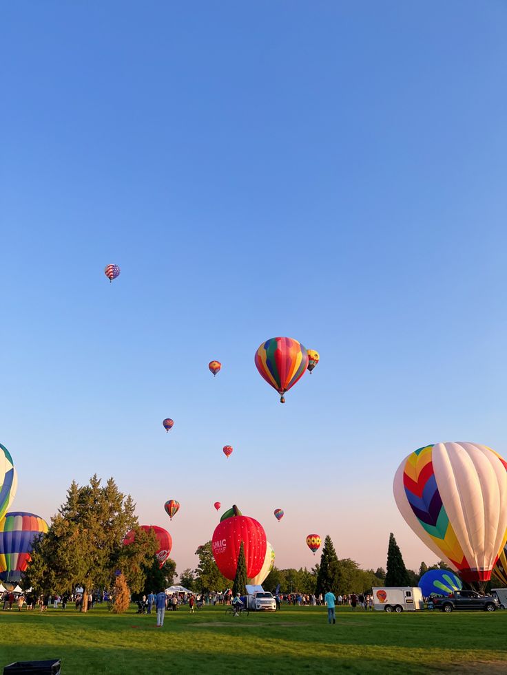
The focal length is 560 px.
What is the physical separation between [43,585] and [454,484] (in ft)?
112

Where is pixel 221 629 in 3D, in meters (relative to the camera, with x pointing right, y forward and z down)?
(-1.49, 26.00, 13.56)

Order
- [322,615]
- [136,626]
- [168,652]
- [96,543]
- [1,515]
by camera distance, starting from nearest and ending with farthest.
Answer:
[168,652]
[136,626]
[322,615]
[96,543]
[1,515]

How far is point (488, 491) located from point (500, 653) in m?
31.6

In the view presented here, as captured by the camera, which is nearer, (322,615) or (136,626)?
(136,626)

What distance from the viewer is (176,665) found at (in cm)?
1559

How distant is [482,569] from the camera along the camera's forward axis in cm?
4753

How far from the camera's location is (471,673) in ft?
47.9

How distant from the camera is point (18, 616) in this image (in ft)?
116

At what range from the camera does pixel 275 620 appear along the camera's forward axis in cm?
3123

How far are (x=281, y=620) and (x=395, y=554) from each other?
43.7m

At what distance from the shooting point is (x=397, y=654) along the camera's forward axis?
58.4ft

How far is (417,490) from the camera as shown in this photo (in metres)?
50.5

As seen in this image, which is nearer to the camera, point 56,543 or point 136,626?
point 136,626

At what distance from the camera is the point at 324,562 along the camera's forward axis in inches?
2442

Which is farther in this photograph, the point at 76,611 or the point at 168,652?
the point at 76,611

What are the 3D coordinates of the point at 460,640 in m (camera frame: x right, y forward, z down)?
(8.10, 21.91, 11.86)

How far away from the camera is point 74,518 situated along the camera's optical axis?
1820 inches

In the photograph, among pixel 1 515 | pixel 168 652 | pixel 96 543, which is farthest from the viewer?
pixel 1 515

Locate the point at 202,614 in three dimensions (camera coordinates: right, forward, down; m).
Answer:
(-3.71, 40.44, 20.05)

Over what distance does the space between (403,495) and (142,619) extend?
2825 centimetres

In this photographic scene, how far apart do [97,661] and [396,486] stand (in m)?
42.6

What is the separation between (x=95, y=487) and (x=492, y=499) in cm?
3366
